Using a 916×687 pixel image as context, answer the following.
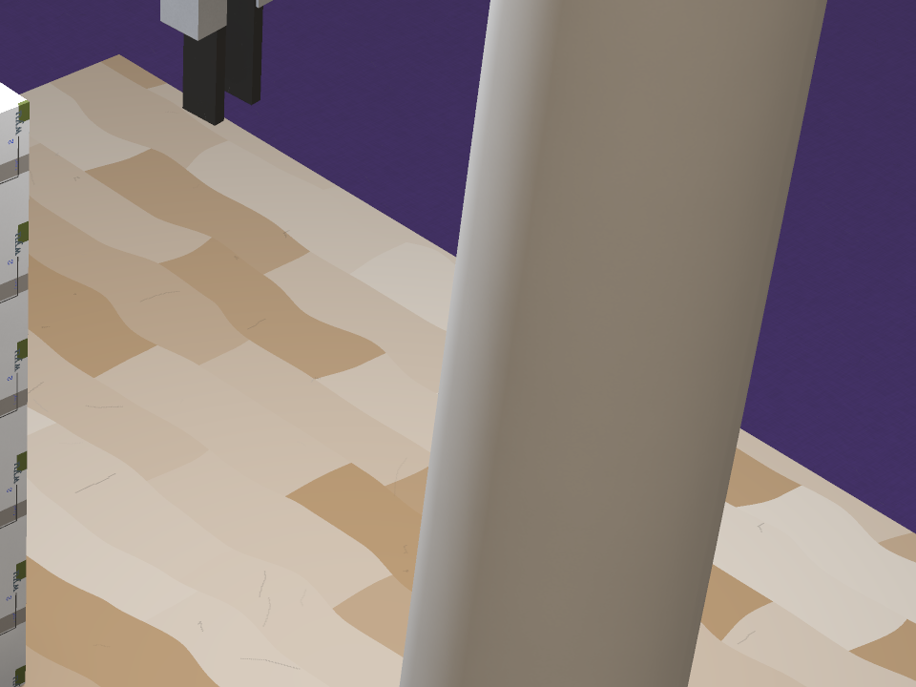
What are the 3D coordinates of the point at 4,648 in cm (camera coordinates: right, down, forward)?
(-19.1, 12.9, 176.5)

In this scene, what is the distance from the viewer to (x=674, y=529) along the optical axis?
993mm

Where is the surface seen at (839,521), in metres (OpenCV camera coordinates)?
(0.175, 0.082, 1.923)

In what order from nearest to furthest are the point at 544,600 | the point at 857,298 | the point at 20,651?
the point at 544,600 → the point at 20,651 → the point at 857,298

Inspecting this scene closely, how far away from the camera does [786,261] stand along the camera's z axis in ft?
12.688

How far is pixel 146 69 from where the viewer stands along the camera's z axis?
408.8 centimetres

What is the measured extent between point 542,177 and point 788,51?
0.062 meters

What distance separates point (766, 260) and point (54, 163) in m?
1.221

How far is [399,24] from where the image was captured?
4.194m

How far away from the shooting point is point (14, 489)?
1.724 meters

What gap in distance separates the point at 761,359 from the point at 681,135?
2838 millimetres

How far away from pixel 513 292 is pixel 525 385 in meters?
0.026

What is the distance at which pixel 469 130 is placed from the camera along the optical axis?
13.220 ft

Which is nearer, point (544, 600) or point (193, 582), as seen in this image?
point (544, 600)

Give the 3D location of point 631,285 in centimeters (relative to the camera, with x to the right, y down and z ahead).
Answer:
(3.9, -1.3, 93.0)

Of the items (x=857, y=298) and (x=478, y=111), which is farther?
(x=857, y=298)

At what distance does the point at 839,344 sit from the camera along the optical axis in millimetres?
3756

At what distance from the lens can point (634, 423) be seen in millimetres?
960

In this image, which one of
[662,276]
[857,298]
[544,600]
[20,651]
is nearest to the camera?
[662,276]

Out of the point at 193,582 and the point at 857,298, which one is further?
the point at 857,298

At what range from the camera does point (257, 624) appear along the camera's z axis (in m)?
1.831

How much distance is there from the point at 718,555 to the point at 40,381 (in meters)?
0.335
